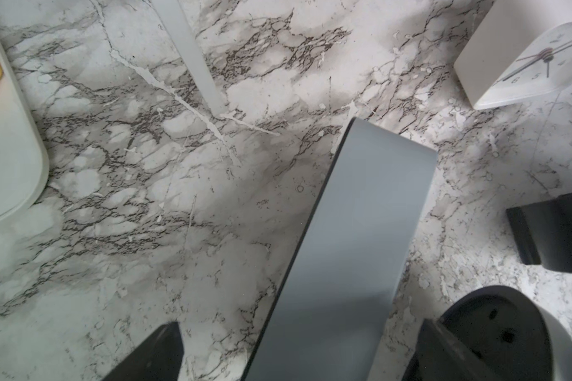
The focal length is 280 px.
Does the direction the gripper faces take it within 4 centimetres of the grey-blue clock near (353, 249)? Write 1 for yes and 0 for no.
1
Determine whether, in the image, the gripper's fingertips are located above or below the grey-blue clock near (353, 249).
In the image, the gripper's fingertips are below the grey-blue clock near (353, 249).
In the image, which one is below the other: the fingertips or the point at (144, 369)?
The point at (144, 369) appears below the fingertips in the image.
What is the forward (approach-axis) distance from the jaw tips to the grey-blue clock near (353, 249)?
Around 2.5 centimetres to go.
